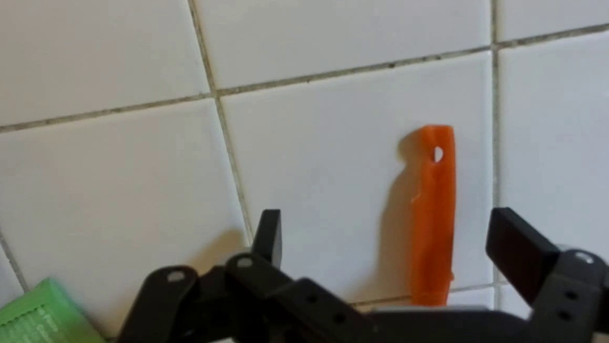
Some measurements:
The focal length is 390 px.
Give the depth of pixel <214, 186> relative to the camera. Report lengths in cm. 16.9cm
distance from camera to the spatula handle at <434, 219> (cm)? 16.0cm
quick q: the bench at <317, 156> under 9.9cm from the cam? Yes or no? no
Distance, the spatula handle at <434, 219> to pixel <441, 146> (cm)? 3.1cm
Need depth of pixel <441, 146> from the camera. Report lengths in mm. 154mm
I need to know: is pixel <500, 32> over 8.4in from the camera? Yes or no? no
